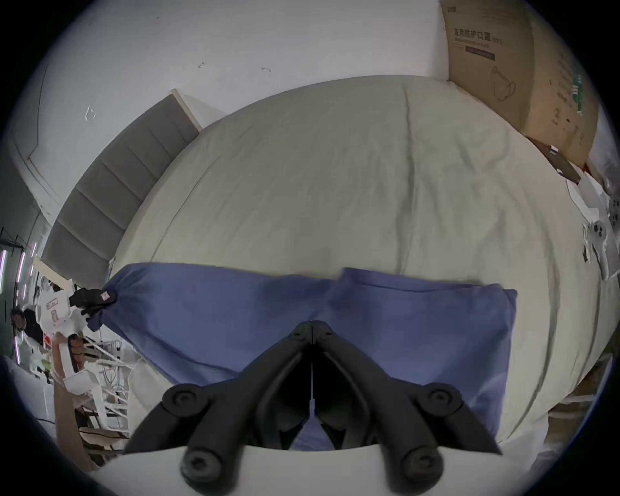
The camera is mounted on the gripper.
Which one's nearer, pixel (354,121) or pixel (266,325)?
Looks like pixel (266,325).

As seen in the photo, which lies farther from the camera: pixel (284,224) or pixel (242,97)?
Pixel (242,97), by depth.

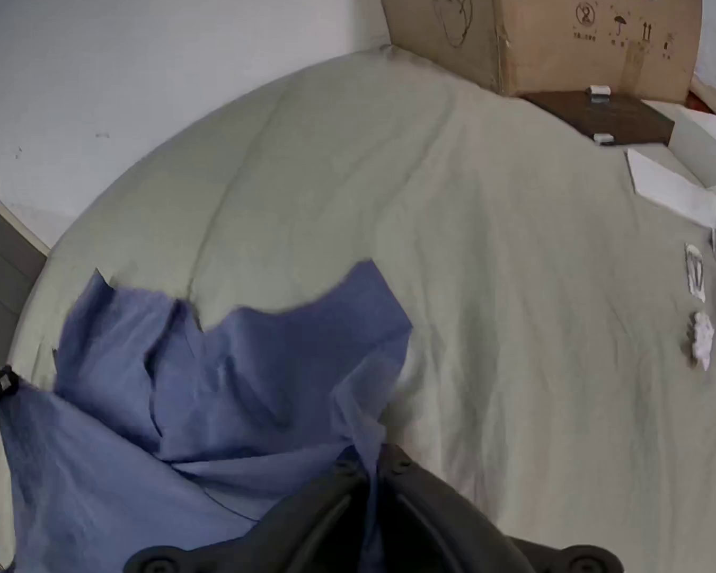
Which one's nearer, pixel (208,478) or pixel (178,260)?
Looks like pixel (208,478).

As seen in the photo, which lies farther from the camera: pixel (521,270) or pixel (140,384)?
Pixel (140,384), by depth.

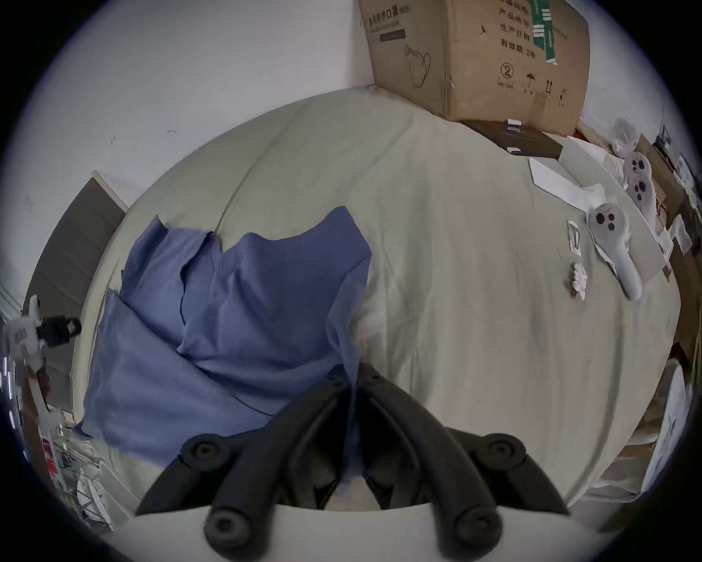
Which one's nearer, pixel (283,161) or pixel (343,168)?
Looks like pixel (343,168).

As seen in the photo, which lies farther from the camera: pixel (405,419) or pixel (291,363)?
Pixel (291,363), by depth.

